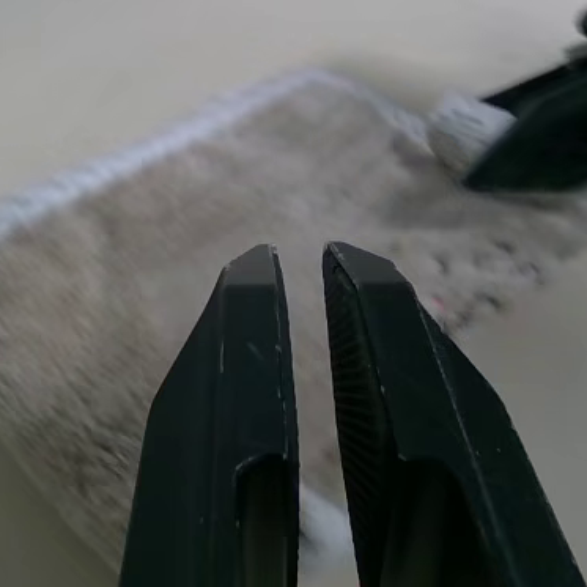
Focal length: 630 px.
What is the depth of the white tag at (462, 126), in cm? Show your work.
Real size ≈ 2.3 cm
Opposite edges: (436, 153), (485, 104)
Size in pixels = √((485 − 436)² + (153 − 104)²) = 69 px
Distance from the camera = focal length × real size ÷ size in pixels = 630 × 2.3 ÷ 69 = 21.0 cm
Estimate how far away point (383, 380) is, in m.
0.07
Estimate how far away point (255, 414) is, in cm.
6.2
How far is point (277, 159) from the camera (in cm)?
23.0
